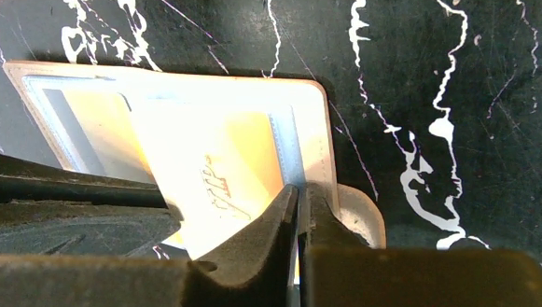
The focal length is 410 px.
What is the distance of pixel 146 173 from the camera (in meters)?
0.191

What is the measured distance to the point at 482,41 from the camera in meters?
0.093

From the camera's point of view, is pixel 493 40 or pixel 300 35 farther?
pixel 300 35

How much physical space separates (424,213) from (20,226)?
13.5cm

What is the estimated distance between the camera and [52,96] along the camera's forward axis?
19.2cm

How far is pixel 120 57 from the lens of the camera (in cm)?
16.5

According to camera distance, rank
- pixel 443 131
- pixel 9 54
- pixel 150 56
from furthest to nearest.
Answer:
pixel 9 54 → pixel 150 56 → pixel 443 131

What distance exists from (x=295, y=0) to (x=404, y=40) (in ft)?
0.107

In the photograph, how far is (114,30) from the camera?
15.8 centimetres

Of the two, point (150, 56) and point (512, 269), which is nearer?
point (512, 269)

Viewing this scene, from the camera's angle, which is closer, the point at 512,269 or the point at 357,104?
the point at 512,269

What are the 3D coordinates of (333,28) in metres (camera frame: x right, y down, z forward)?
(0.018, -0.035, 0.112)

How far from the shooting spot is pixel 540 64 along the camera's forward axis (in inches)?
3.51

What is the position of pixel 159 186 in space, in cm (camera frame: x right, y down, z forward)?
(-4.6, 1.4, 17.7)

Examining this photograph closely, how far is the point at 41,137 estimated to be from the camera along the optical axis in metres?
0.239

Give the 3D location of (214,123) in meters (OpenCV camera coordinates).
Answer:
(-0.020, -0.011, 0.149)

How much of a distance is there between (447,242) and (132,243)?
4.82 inches

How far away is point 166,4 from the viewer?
13.7cm

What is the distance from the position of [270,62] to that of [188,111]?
3.9cm

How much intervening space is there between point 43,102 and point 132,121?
0.190ft

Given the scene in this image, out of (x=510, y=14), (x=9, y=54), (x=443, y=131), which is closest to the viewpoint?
(x=510, y=14)

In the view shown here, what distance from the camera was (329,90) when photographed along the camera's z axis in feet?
0.409

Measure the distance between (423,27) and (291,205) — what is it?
0.065 meters
